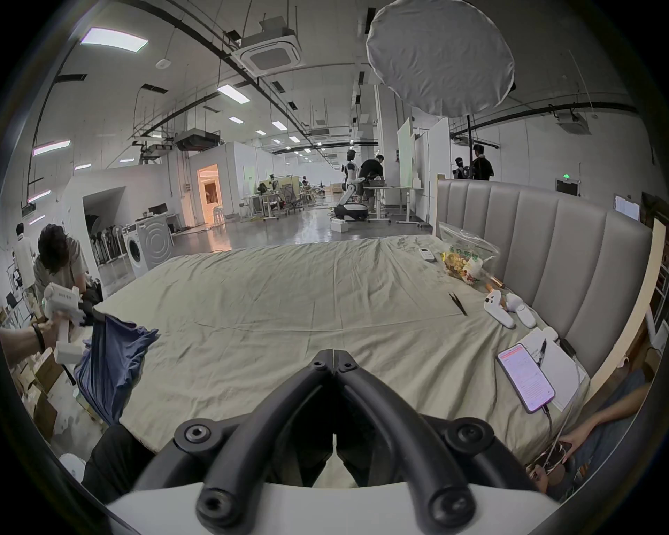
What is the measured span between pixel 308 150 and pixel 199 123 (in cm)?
451.4

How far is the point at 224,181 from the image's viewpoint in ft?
20.20

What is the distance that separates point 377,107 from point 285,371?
273.49 inches

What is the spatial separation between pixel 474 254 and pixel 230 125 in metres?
8.94

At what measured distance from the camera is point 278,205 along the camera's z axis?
5642 mm

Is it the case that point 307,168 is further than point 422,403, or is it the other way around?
point 307,168

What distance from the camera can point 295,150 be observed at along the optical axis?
6.69m

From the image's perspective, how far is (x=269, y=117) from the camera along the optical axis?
606.1 cm

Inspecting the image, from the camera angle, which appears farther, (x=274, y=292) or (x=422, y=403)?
(x=274, y=292)

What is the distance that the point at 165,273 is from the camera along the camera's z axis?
0.90m

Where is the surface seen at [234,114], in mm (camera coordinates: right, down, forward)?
(-3950, -6047, 5589)

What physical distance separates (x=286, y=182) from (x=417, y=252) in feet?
21.92

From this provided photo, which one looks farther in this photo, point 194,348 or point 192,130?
point 192,130

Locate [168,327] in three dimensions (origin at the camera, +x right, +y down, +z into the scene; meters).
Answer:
(-0.524, 0.188, 0.462)

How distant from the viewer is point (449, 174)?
215.5 cm

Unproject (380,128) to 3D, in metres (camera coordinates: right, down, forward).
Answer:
(1.359, -4.141, 4.822)

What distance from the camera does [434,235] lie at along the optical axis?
1.12 meters

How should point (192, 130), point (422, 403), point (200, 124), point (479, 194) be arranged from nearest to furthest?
point (422, 403)
point (479, 194)
point (192, 130)
point (200, 124)

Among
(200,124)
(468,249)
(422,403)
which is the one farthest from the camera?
(200,124)

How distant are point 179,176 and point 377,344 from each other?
8594 mm

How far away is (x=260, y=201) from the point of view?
6.10 metres

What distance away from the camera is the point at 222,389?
29.8cm

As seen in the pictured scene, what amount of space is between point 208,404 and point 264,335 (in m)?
0.22
